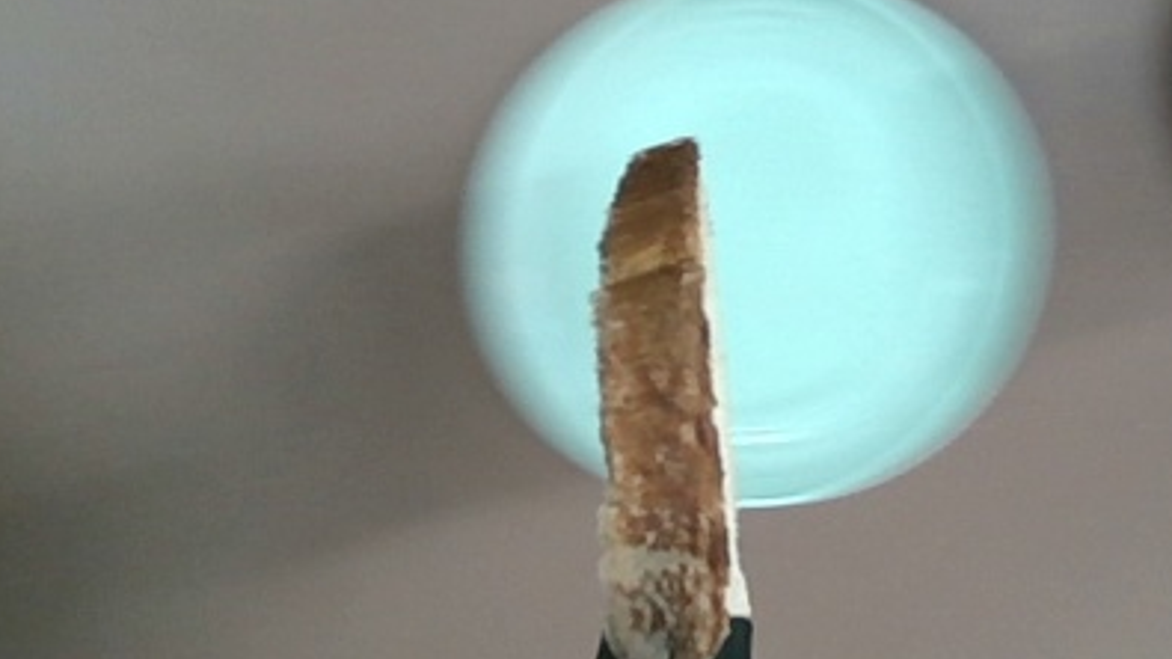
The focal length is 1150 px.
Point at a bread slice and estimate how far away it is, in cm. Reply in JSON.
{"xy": [672, 571], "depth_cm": 14.5}
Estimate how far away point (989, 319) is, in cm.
44.6
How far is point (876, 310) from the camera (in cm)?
44.8
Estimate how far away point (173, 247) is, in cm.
41.2
